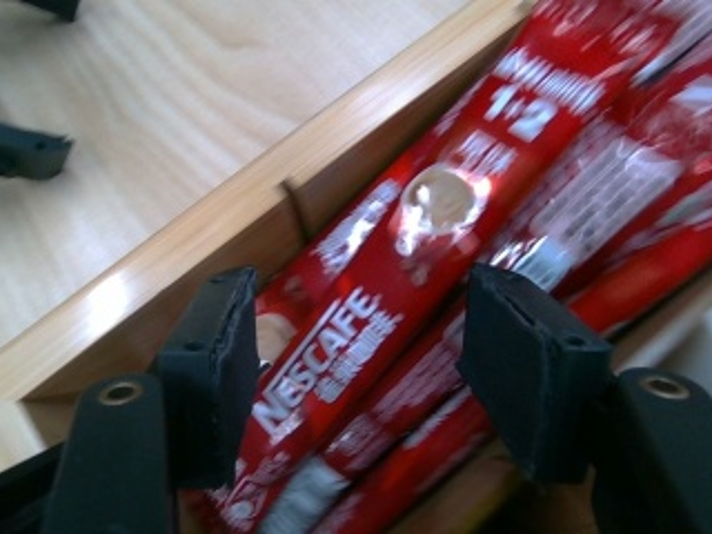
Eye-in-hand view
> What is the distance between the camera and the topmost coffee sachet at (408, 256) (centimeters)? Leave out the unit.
10.4
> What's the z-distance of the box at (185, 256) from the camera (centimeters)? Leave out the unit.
9.7
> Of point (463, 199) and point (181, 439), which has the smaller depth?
point (181, 439)
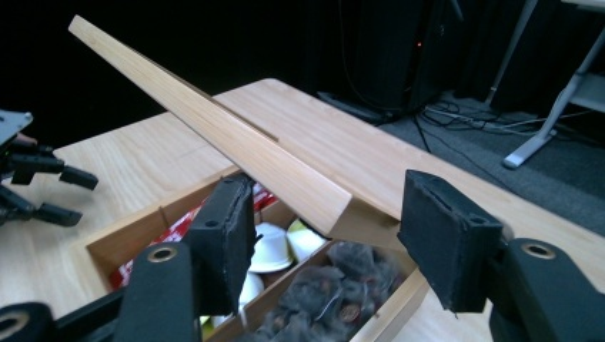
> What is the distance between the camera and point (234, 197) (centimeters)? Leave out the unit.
8.3
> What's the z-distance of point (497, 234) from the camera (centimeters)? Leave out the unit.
6.7
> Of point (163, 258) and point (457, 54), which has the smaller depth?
point (163, 258)
